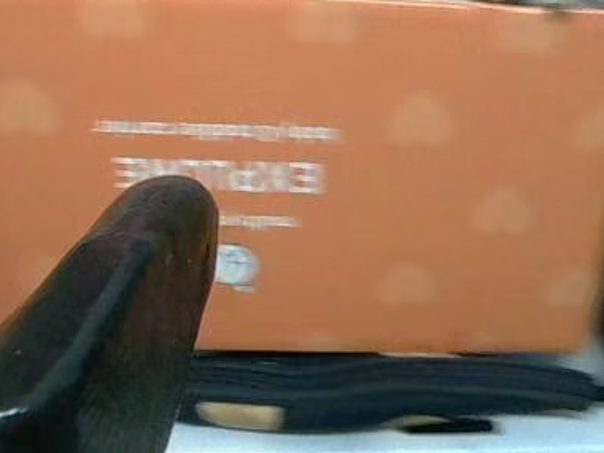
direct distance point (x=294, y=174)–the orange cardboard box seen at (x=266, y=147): 1.3 centimeters.
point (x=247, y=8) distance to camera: 18.9 centimeters.
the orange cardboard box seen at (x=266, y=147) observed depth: 21.0 centimeters.
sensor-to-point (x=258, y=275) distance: 23.2 centimeters.
